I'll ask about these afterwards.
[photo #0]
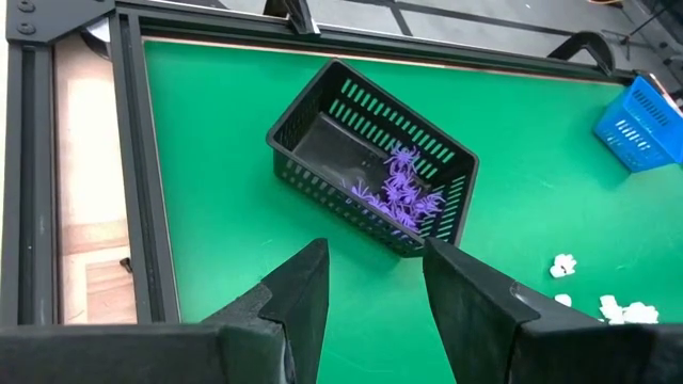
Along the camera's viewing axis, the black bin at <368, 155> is 0.316 m out.
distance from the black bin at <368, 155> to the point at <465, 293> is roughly 0.247 m
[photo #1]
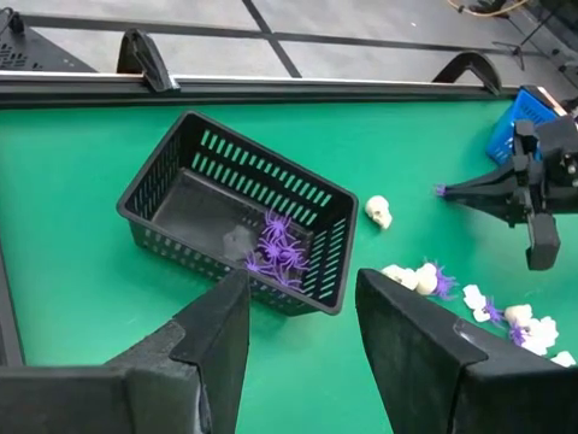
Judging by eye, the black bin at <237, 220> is 0.332 m from the camera.
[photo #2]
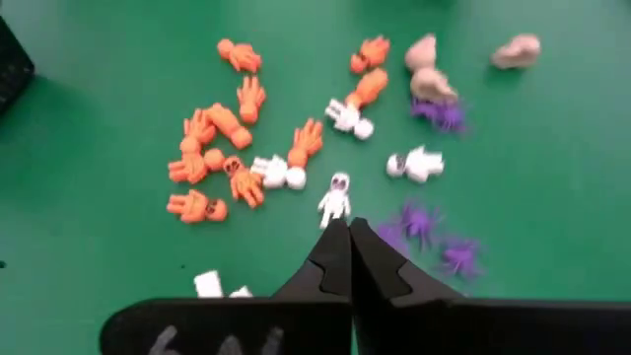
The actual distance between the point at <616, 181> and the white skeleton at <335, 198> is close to 0.178 m.
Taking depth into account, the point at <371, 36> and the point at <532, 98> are 0.130 m apart.
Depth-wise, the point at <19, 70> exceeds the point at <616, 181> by 0.032 m.
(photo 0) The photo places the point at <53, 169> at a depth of 0.190 m.
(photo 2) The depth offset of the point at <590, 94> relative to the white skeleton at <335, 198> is 0.040 m.
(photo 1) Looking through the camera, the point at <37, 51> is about 0.653 m away.
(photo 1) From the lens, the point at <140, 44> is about 0.345 m away.
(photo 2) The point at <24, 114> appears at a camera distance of 0.231 m.
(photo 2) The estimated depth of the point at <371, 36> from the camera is 0.262 m.
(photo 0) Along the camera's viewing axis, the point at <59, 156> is 0.204 m out.
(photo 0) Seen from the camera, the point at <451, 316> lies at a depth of 0.086 m.
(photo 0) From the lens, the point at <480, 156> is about 0.392 m away.
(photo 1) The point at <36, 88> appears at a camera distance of 0.291 m.
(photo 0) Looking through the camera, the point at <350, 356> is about 0.230 m away.
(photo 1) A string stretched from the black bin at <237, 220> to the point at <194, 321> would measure 0.261 m.
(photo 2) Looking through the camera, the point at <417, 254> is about 0.188 m away.
